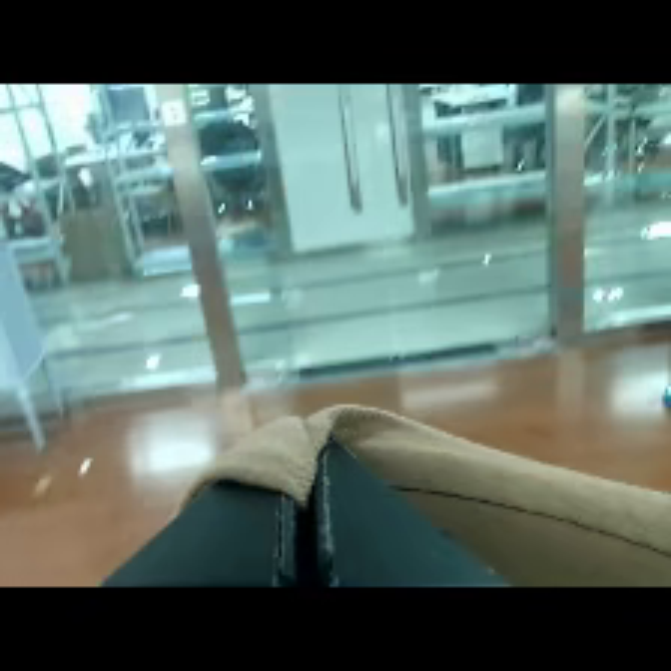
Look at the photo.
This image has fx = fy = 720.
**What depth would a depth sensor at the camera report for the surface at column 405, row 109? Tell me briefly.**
Somewhere near 144cm.

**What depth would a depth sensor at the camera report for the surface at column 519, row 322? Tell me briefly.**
Somewhere near 162cm.

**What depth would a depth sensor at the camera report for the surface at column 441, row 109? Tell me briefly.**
Somewhere near 144cm.

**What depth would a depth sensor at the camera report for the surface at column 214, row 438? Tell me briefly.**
Somewhere near 142cm.

